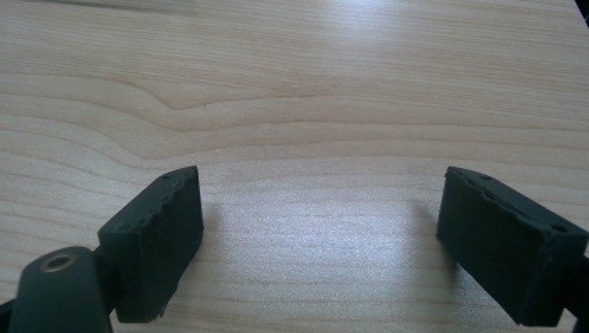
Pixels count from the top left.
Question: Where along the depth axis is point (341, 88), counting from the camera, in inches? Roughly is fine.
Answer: 5 in.

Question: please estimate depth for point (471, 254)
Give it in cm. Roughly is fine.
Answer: 8 cm.

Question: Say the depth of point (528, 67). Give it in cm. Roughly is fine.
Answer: 14 cm.

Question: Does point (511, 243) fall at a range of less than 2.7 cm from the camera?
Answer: No.

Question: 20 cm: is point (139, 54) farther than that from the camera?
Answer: No.

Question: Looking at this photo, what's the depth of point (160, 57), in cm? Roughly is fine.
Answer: 14 cm.

